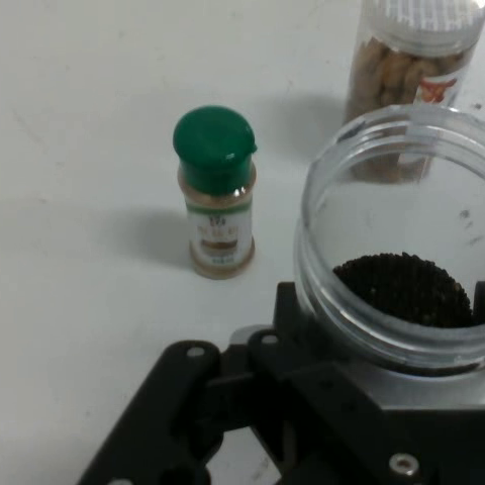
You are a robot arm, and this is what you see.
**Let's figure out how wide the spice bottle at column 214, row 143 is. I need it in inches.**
1.3

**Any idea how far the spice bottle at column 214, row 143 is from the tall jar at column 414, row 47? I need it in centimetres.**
11.5

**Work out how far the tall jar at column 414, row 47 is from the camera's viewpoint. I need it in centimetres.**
30.6

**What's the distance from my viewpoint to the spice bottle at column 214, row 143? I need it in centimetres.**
27.0

